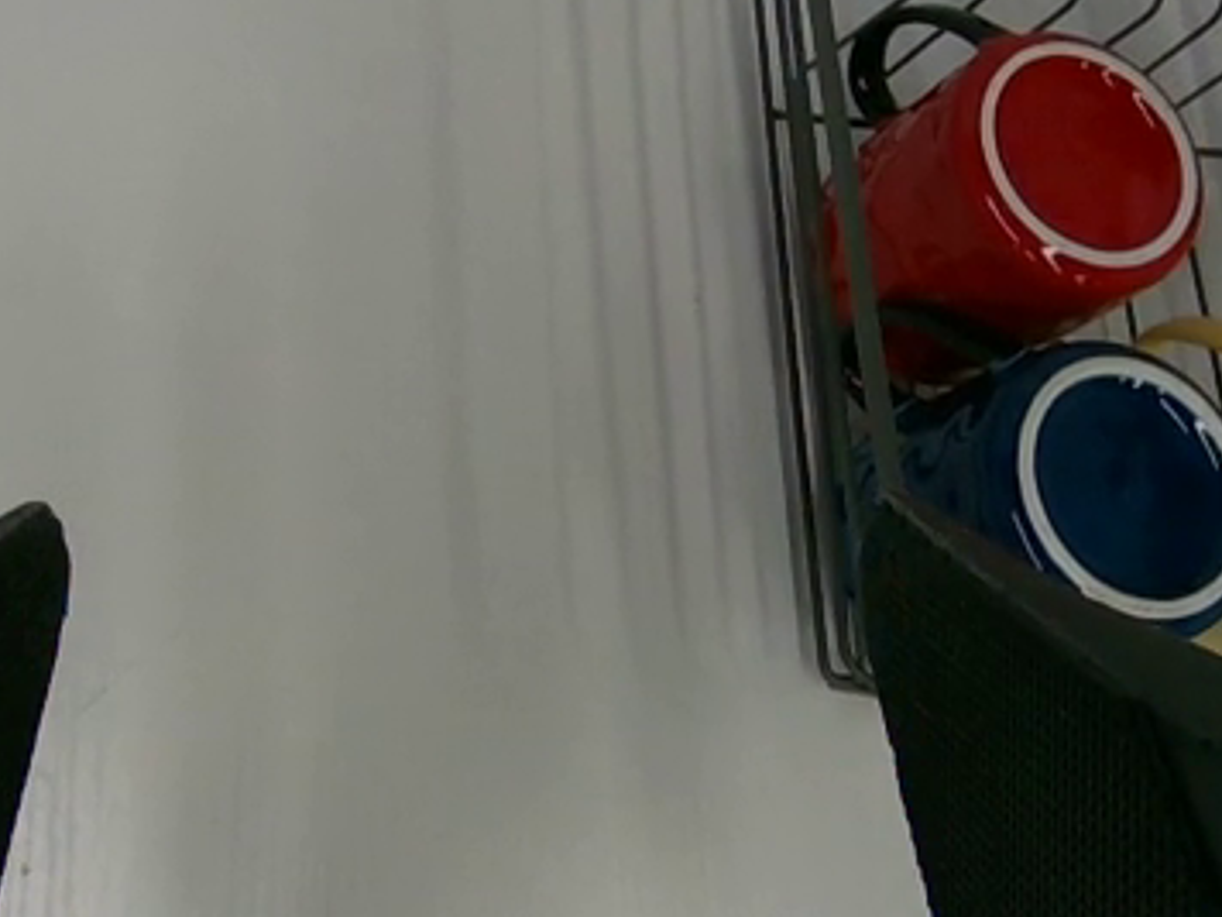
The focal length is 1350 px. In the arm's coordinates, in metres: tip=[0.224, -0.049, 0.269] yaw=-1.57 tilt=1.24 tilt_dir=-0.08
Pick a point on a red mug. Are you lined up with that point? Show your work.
Red mug: pixel (1031, 190)
Spot straight below the gripper: (277, 727)
Error right in the image ≈ 0.191 m
Error up in the image ≈ 0.135 m
Image right, in the arm's axes = (cos(yaw), sin(yaw)) = (cos(-1.57), sin(-1.57)) = (0.001, -1.000)
Image up, in the arm's axes = (-sin(yaw), cos(yaw)) = (1.000, 0.001)
Move = error right × image right + error up × image up = 0.191 × (0.001, -1.000) + 0.135 × (1.000, 0.001) = (0.135, -0.191) m
Goal = tip + move = (0.224, -0.049) + (0.135, -0.191) = (0.359, -0.240) m
Length of the move = √(0.135² + (-0.191)²) = 0.234 m
Lined up (within 0.02 m)? 0.234 ≥ 0.02, so no
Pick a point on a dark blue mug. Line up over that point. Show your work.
Dark blue mug: pixel (1076, 455)
Spot straight below the gripper: (277, 727)
Error right in the image ≈ 0.196 m
Error up in the image ≈ 0.061 m
Image right, in the arm's axes = (cos(yaw), sin(yaw)) = (cos(-1.57), sin(-1.57)) = (0.001, -1.000)
Image up, in the arm's axes = (-sin(yaw), cos(yaw)) = (1.000, 0.001)
Move = error right × image right + error up × image up = 0.196 × (0.001, -1.000) + 0.061 × (1.000, 0.001) = (0.061, -0.196) m
Goal = tip + move = (0.224, -0.049) + (0.061, -0.196) = (0.285, -0.245) m
Length of the move = √(0.061² + (-0.196)²) = 0.205 m
Already lined up (within 0.02 m)? 0.205 ≥ 0.02, so no
